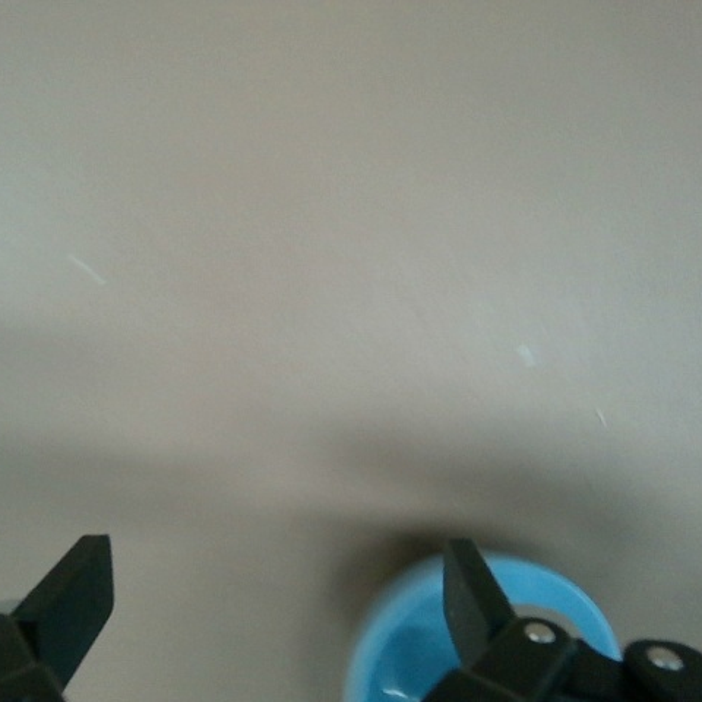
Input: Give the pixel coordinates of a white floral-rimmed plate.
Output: I can't see the white floral-rimmed plate here.
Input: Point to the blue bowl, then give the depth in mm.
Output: column 404, row 658, 281 millimetres
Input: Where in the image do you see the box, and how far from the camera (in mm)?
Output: I can't spot any box.
